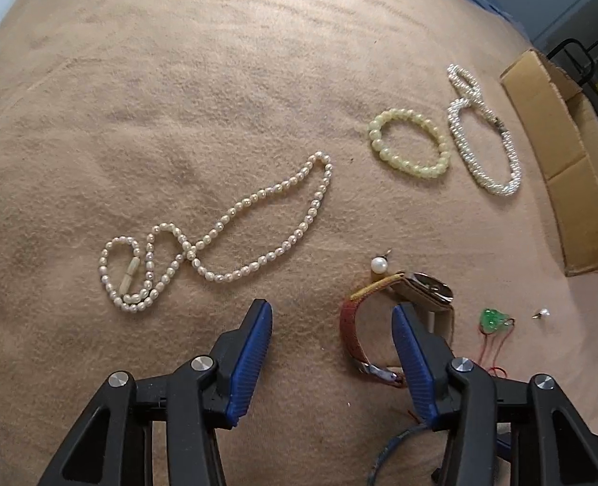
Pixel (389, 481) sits 121 millimeters from the camera.
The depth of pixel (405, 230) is 161 millimeters.
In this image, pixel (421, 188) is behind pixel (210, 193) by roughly 30 millimeters.
